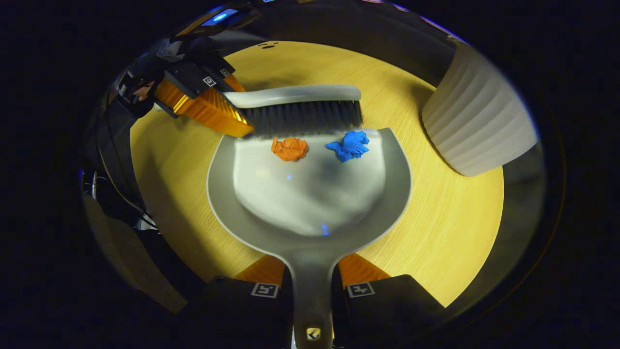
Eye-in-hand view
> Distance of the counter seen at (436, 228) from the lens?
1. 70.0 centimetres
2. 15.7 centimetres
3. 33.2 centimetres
2. 15.7 centimetres
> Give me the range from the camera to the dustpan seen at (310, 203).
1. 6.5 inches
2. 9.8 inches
1. 6.5 inches
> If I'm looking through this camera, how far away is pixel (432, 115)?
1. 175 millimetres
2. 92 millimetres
1. 175 millimetres
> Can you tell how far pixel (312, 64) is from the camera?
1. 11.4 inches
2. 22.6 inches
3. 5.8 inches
1. 11.4 inches
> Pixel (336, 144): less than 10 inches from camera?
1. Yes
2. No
1. Yes
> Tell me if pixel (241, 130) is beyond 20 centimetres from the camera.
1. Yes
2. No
2. No
